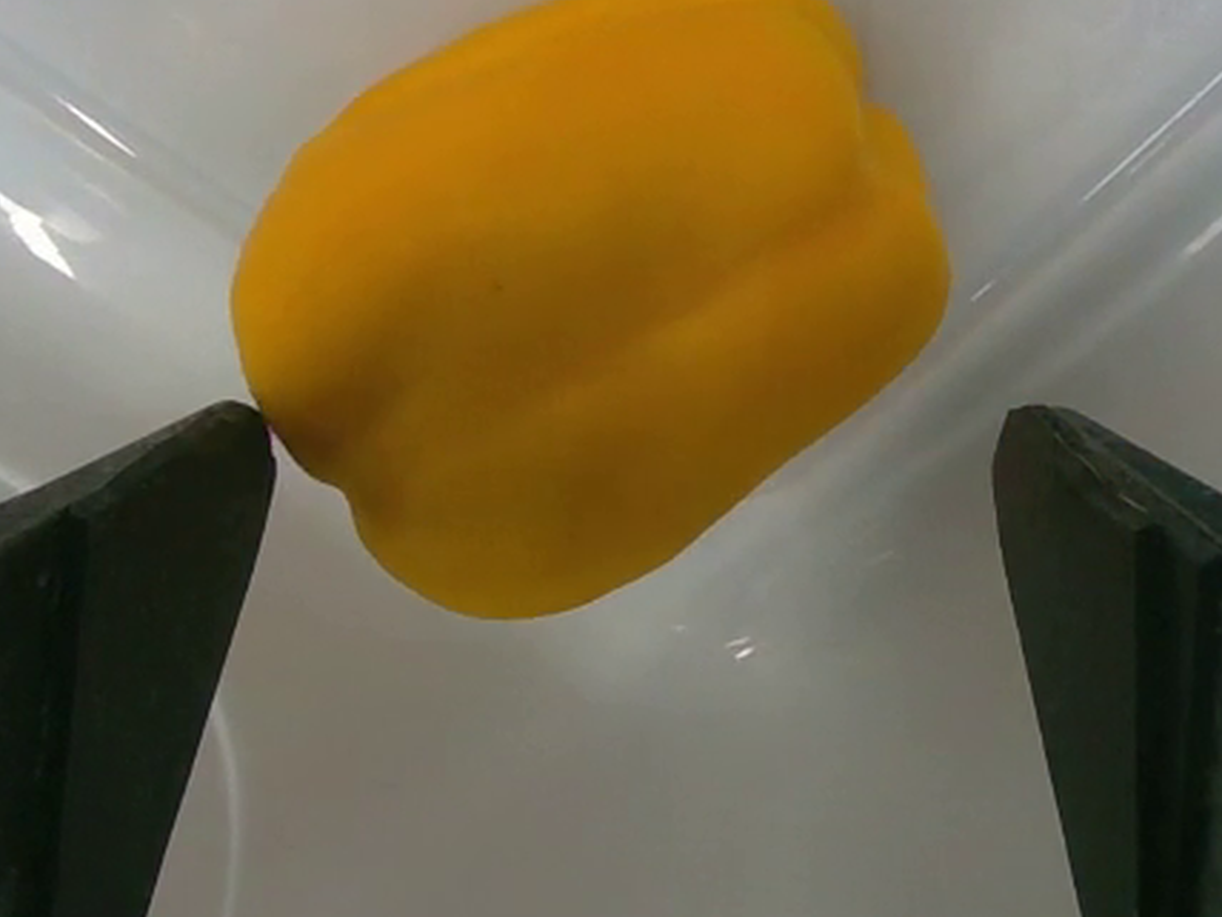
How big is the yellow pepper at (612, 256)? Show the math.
Physical span ≈ 8.0 cm
Edge pixels: (311, 472), (860, 80)
Span in the image = √((860 − 311)² + (472 − 80)²) = 675 px
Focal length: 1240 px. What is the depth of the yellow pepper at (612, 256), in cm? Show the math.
Depth = focal length × physical span ÷ span in the image = 1240 × 8.0 ÷ 675 = 14.7 cm
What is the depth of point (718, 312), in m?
0.143
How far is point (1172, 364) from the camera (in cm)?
21.1
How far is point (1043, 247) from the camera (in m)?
0.200
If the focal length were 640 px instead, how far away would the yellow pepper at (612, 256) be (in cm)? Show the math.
Depth = focal length × physical span ÷ span in the image = 640 × 8.0 ÷ 675 = 7.6 cm
